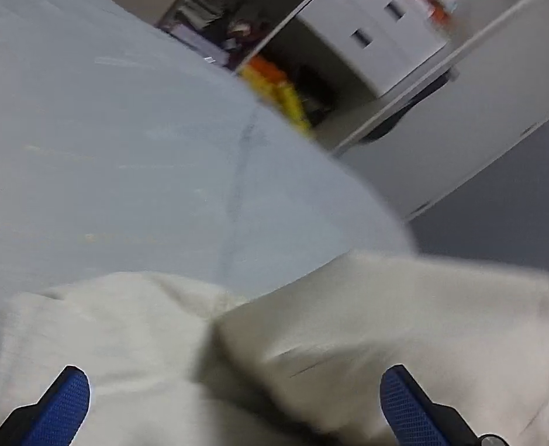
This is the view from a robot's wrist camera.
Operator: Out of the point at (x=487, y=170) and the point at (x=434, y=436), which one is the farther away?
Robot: point at (x=487, y=170)
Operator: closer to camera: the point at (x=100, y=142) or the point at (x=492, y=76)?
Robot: point at (x=100, y=142)
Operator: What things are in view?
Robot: Off-white cloth, a grey-blue covered surface, two dark blue gripper tips, a white shelf or cabinet, and some blurry orange and yellow items.
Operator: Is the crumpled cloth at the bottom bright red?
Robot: No, the crumpled cloth is off-white.
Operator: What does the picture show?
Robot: A tilted, slightly blurry view of crumpled off-white cloth on a grey-blue surface, with two dark blue gripper tips at the bottom and a white shelf or cabinet behind.
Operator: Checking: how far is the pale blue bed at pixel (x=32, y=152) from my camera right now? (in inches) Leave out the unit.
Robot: 12.1
